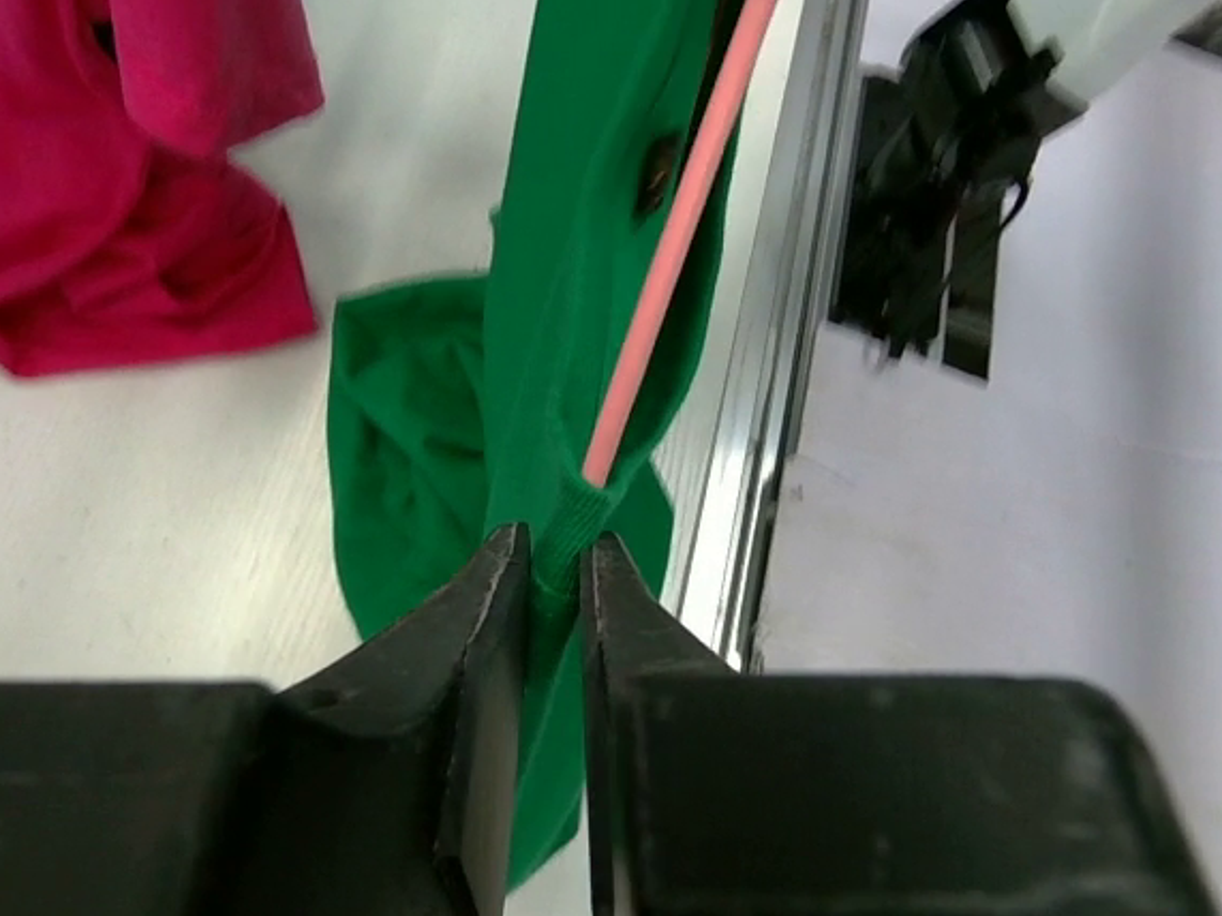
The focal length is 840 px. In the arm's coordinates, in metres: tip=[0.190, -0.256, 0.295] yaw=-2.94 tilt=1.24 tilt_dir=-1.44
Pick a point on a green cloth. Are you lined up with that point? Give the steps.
Green cloth: at (439, 401)
Where the gripper would land if lowered vertically: (557, 547)
Error right in the picture: about -0.020 m
Error up in the picture: about 0.133 m
Picture right, in the arm's axes = (cos(yaw), sin(yaw)) = (cos(-2.94), sin(-2.94)) = (-0.980, -0.200)
Picture up, in the arm's axes = (-sin(yaw), cos(yaw)) = (0.200, -0.980)
Move = error right * picture right + error up * picture up = -0.020 * (-0.980, -0.200) + 0.133 * (0.200, -0.980) = (0.046, -0.126) m
Target = tip + move = (0.190, -0.256) + (0.046, -0.126) = (0.236, -0.382) m
Length of the move = sqrt(0.046^2 + (-0.126)^2) = 0.134 m
Lined up (within 0.02 m)? 0.134 >= 0.02, so no
